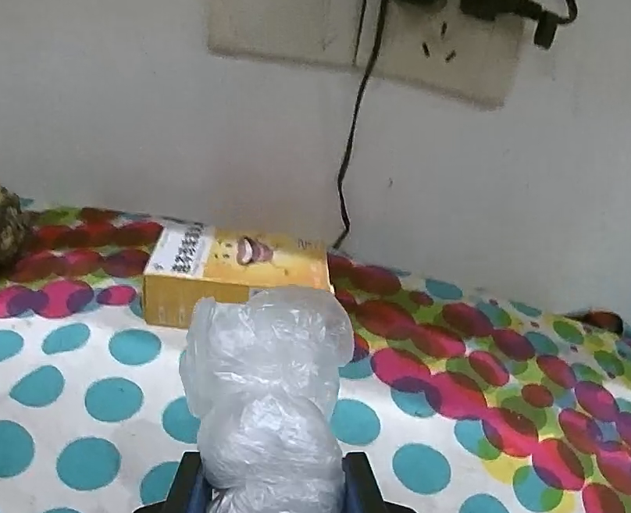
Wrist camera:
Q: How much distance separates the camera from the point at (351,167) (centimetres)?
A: Approximately 28.7 cm.
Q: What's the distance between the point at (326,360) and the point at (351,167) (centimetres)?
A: Approximately 18.3 cm.
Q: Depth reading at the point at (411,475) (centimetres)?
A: Approximately 16.9 cm.
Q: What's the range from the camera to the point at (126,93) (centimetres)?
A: Approximately 28.3 cm.
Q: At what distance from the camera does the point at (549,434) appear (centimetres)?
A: Approximately 19.8 cm.
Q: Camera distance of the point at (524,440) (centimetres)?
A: Approximately 19.3 cm.
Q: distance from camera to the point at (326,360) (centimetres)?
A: Approximately 12.4 cm.
